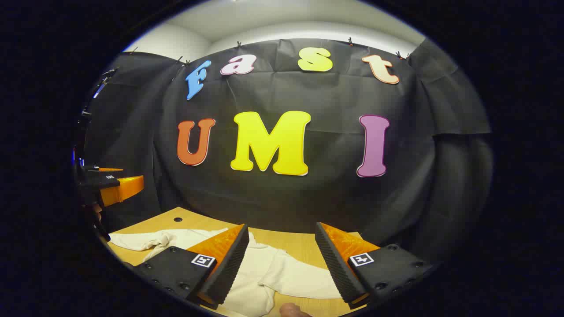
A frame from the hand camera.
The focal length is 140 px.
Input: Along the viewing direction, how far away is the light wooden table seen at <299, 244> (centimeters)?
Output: 54.1
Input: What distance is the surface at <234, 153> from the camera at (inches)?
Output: 26.5
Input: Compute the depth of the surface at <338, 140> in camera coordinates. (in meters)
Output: 0.600
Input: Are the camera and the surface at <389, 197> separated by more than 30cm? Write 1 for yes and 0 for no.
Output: 1
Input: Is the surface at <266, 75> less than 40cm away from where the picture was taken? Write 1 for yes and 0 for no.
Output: 0
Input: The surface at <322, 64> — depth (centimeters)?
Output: 60.9
